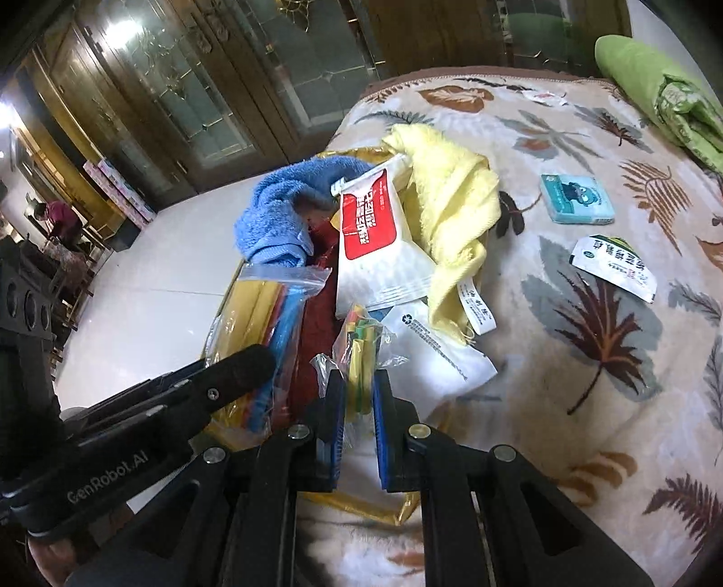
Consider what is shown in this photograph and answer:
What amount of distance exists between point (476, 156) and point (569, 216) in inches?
4.80

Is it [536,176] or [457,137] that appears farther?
[457,137]

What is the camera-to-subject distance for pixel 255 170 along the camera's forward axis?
1361 mm

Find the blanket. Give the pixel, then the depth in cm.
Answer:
[588,407], 13.1 cm

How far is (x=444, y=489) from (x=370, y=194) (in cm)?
17.0

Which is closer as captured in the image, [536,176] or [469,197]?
[469,197]

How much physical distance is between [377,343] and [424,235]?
0.088 meters

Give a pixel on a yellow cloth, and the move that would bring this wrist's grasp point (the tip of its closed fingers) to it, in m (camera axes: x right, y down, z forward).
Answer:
(452,198), offset (0.055, -0.101, 0.023)

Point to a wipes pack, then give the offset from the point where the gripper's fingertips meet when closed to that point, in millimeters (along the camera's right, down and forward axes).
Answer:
[375,239], offset (9, -77, 35)

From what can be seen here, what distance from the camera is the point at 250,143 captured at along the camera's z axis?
120.6 cm

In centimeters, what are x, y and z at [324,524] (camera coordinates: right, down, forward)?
(-2.4, 15.1, 14.8)

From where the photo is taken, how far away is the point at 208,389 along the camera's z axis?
0.315 feet

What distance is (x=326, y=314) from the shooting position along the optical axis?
171 millimetres

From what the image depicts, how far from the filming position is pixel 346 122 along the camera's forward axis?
1.459 feet

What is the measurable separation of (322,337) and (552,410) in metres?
0.158

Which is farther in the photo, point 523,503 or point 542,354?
point 542,354

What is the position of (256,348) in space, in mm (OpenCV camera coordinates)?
(-47, 20, 123)

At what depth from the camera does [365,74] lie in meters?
0.802

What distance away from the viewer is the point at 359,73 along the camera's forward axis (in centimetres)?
80.6

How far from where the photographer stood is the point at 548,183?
0.658ft
